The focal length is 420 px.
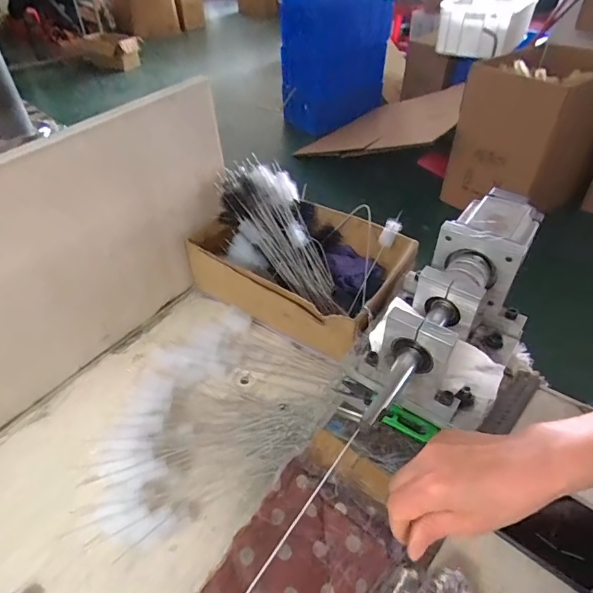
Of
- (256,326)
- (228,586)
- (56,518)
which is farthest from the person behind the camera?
(256,326)

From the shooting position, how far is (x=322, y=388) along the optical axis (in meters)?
0.528

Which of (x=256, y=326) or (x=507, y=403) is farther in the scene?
(x=256, y=326)

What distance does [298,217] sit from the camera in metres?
0.650

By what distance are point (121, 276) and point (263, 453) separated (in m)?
0.291

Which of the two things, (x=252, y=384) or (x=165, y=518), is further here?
(x=252, y=384)

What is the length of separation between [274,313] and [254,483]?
0.213 metres

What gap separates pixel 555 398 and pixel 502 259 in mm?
200

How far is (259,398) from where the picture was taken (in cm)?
52.1

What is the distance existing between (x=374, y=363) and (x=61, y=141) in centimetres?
38.1

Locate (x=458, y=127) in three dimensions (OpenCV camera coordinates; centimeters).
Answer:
(75.3, -78.7, 197.1)

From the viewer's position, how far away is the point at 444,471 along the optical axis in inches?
11.81

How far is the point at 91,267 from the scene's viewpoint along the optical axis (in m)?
0.507

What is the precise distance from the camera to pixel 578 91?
5.078ft

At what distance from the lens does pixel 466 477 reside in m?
0.296

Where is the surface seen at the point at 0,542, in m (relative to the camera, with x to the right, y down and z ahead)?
(-0.280, 0.233, 0.401)

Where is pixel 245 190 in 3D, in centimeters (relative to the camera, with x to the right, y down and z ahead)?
(-7.4, -15.4, 61.5)

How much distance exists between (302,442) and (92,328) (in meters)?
0.302

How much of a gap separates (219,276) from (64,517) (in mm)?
317

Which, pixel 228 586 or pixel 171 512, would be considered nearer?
pixel 228 586

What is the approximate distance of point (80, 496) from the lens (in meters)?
0.416

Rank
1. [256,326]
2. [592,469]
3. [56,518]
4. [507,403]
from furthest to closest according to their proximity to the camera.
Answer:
1. [256,326]
2. [507,403]
3. [56,518]
4. [592,469]

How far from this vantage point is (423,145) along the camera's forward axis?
2.127 meters
